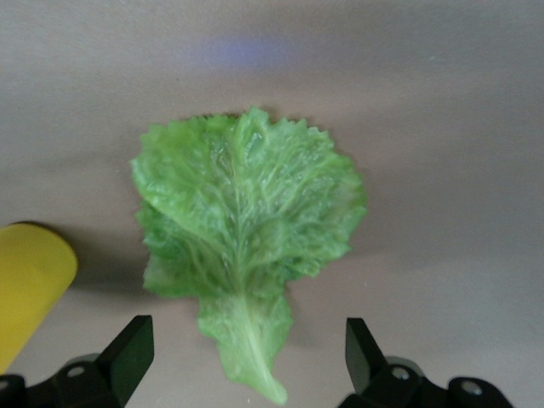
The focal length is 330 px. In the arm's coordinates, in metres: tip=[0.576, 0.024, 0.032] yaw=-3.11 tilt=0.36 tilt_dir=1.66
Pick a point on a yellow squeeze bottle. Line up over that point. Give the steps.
Yellow squeeze bottle: at (38, 263)
Going straight down, the gripper lands at: (253, 296)
Gap right in the image: about -0.107 m
Gap up in the image: about 0.028 m
Image right, in the arm's axes = (cos(yaw), sin(yaw)) = (cos(-3.11), sin(-3.11)) = (-1.000, -0.032)
Image up, in the arm's axes = (-sin(yaw), cos(yaw)) = (0.032, -1.000)
Move = gap right * image right + gap up * image up = -0.107 * (-1.000, -0.032) + 0.028 * (0.032, -1.000) = (0.108, -0.025) m
New position = tip + move = (0.576, 0.024) + (0.108, -0.025) = (0.684, -0.001) m
Length of the move = sqrt(0.108^2 + (-0.025)^2) = 0.111 m
Lined up already (within 0.02 m)? 0.111 >= 0.02, so no
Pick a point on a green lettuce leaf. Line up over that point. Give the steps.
Green lettuce leaf: at (252, 203)
Going straight down, the gripper lands at: (253, 296)
Gap right in the image: about 0.001 m
Gap up in the image: about 0.055 m
Image right, in the arm's axes = (cos(yaw), sin(yaw)) = (cos(-3.11), sin(-3.11)) = (-1.000, -0.032)
Image up, in the arm's axes = (-sin(yaw), cos(yaw)) = (0.032, -1.000)
Move = gap right * image right + gap up * image up = 0.001 * (-1.000, -0.032) + 0.055 * (0.032, -1.000) = (0.001, -0.055) m
New position = tip + move = (0.576, 0.024) + (0.001, -0.055) = (0.577, -0.031) m
Length of the move = sqrt(0.001^2 + (-0.055)^2) = 0.055 m
Lined up already (within 0.02 m)? 0.055 >= 0.02, so no
